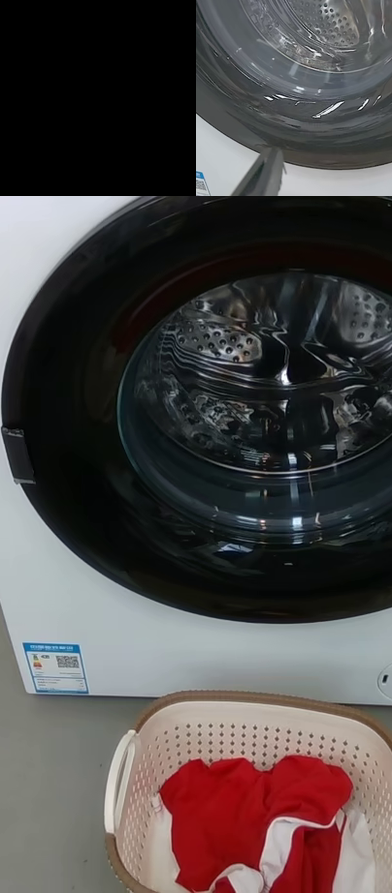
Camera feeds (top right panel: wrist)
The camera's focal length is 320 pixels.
range to point column 342, row 179 (metres): 0.502
range to point column 314, row 43 (metres): 0.438
range to point column 271, row 127 (metres): 0.470
range to point column 305, row 183 (metres): 0.538
range to point column 205, row 13 (metres): 0.451
